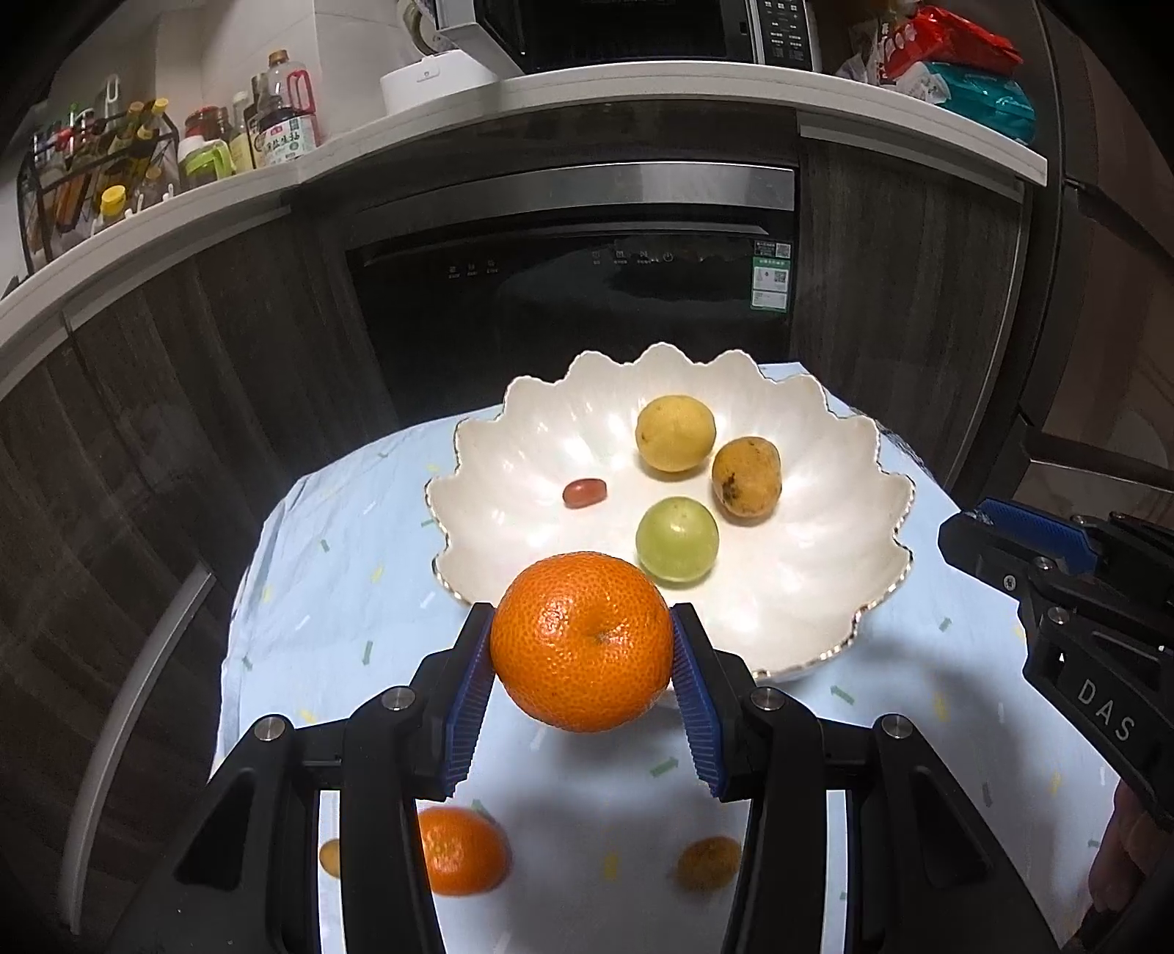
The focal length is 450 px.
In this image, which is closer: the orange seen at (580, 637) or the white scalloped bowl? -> the orange
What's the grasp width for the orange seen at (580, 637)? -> ~0.043 meters
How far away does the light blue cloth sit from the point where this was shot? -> ~0.268 meters
